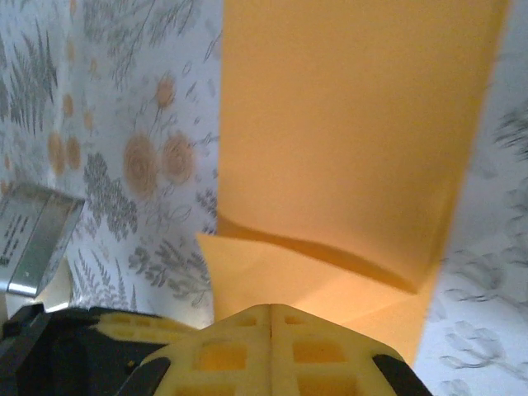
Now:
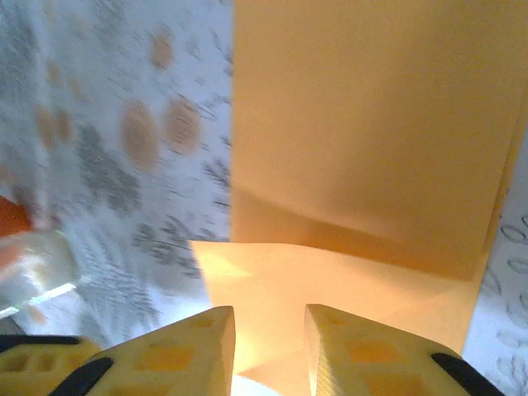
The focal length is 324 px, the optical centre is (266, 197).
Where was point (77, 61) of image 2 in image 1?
[91, 96]
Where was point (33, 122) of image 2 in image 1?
[46, 148]
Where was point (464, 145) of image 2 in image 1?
[409, 187]
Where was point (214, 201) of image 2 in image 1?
[202, 227]
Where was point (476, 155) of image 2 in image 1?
[419, 195]
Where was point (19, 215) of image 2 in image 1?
hidden
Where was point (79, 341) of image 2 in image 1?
moved
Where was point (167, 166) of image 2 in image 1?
[163, 194]
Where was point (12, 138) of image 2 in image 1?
[25, 161]
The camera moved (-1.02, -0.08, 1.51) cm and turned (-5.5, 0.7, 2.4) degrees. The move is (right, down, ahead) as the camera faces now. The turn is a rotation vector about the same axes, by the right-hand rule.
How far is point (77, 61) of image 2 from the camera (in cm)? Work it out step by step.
Match in image 1: (91, 96)
Lens distortion: small
Without the rotation = (91, 96) rotated by (5.5, -0.7, -2.4) degrees = (75, 68)
Disparity in y = 68 - 61 = 7 px, too small to triangulate
Depth by eye ~ 21.3 cm
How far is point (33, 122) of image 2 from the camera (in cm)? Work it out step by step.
Match in image 1: (46, 148)
Lens distortion: small
Without the rotation = (46, 148) rotated by (5.5, -0.7, -2.4) degrees = (34, 125)
Disparity in y = 125 - 122 = 3 px, too small to triangulate
Depth by eye ~ 29.0 cm
